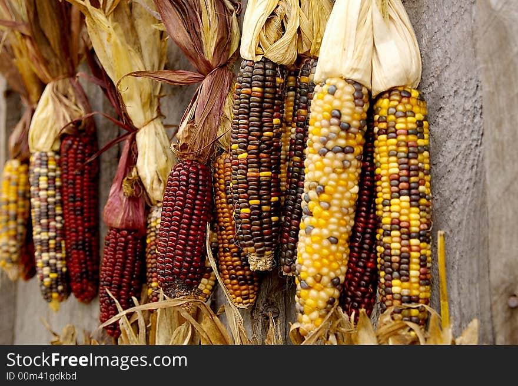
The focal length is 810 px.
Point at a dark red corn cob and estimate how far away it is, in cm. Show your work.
Pixel: (296, 167)
Opposite edges: (284, 273), (307, 59)
Size in the image = √((307 - 284)² + (273 - 59)²) = 215 px
Physical size ≈ 16.7 cm
Distance from the camera = focal length · physical size / size in the image = 810 · 16.7 / 215 = 62.9 cm
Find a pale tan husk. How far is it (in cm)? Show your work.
Pixel: (53, 115)
Opposite edges: (36, 151), (69, 79)
Size in the image = √((69 - 36)² + (151 - 79)²) = 79 px
Physical size ≈ 8.1 cm
Distance from the camera = focal length · physical size / size in the image = 810 · 8.1 / 79 = 83.1 cm
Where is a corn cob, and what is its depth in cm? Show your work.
Pixel: (329, 196)
Opposite edges: (306, 334), (343, 79)
Size in the image = √((343 - 306)² + (334 - 79)²) = 258 px
Physical size ≈ 18.7 cm
Distance from the camera = focal length · physical size / size in the image = 810 · 18.7 / 258 = 58.7 cm
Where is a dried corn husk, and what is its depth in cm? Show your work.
Pixel: (126, 193)
Opposite edges: (123, 228), (132, 133)
Size in the image = √((132 - 123)² + (228 - 133)²) = 95 px
Physical size ≈ 9.0 cm
Distance from the camera = focal length · physical size / size in the image = 810 · 9.0 / 95 = 76.7 cm
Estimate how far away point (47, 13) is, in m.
0.835
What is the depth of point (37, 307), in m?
0.979
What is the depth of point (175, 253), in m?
0.672
